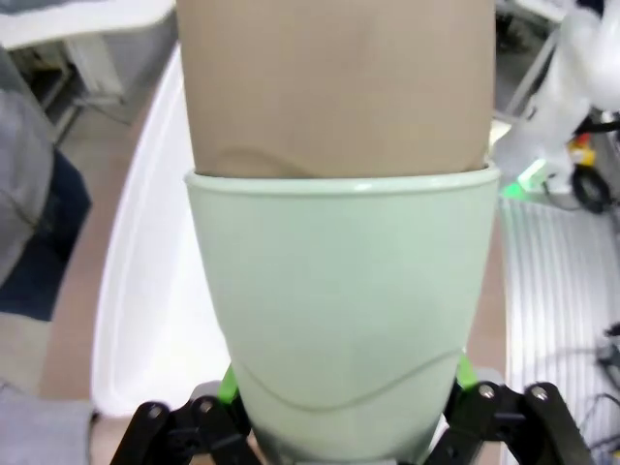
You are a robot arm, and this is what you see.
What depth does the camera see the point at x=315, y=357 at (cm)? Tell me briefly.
It's about 6.9 cm away.

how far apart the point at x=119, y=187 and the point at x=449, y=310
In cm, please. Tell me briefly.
About 51.8 cm, straight-line.

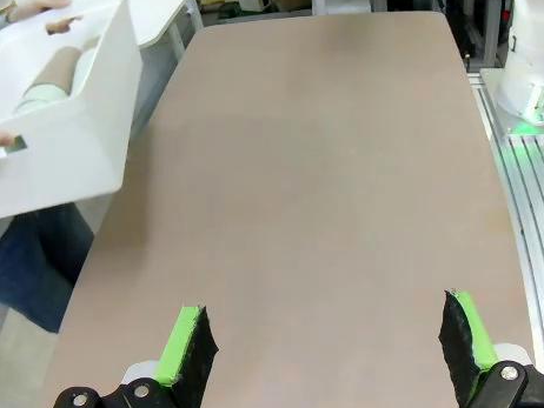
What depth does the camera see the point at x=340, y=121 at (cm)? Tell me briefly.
It's about 69.5 cm away.

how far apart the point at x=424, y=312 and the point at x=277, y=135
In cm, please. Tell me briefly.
About 37.7 cm, straight-line.

